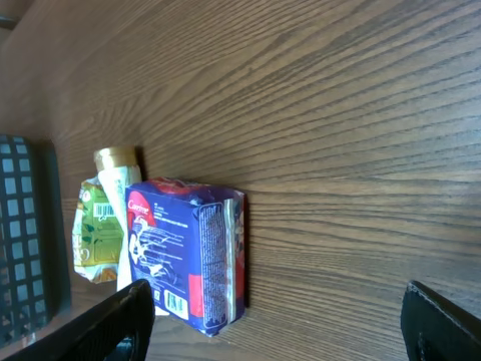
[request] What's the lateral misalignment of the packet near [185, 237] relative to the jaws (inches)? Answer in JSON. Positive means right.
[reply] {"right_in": -3.0}
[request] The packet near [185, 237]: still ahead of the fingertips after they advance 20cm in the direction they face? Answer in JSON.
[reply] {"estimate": false}
